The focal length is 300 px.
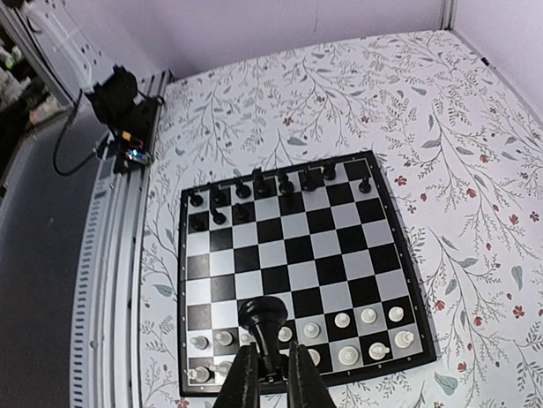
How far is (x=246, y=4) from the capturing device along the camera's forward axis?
1.816ft

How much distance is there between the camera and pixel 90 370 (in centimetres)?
32.1

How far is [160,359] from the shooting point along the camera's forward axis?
320mm

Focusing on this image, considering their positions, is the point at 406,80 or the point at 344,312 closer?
the point at 344,312

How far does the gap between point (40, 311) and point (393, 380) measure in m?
0.537

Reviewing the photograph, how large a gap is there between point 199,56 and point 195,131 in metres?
0.262

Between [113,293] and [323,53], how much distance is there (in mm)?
594

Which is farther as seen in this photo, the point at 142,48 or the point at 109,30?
the point at 142,48

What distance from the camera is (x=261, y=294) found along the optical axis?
327 millimetres

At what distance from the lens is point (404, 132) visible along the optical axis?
426 millimetres

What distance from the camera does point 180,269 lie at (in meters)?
0.363

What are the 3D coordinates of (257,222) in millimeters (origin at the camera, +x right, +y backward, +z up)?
(-17, -376, -23)

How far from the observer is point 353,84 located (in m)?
0.506

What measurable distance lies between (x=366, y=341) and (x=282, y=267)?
125 millimetres

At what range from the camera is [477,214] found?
0.335 metres

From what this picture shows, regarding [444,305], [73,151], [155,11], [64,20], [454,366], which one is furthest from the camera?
[73,151]

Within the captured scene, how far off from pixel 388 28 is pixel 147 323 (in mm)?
800

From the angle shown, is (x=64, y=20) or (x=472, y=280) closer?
(x=472, y=280)

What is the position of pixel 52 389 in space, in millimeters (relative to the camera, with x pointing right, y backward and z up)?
(-331, -310, -282)

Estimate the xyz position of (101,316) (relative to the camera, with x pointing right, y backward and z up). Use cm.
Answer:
(-24.1, -36.1, -16.0)

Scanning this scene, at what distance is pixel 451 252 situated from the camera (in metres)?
0.319

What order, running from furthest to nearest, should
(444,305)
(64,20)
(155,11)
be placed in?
(155,11)
(64,20)
(444,305)

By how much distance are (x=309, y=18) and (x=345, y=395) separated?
0.708 metres
